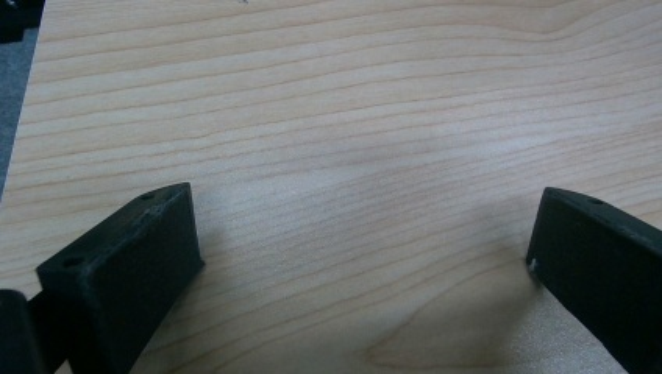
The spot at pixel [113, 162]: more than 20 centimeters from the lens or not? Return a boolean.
false
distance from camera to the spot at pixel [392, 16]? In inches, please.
Close to 6 inches.
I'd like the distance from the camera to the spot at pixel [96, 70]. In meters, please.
It's 0.13 meters away.
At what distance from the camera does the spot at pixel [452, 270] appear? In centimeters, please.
I'd say 10 centimeters.
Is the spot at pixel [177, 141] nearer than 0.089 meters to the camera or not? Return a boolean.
false
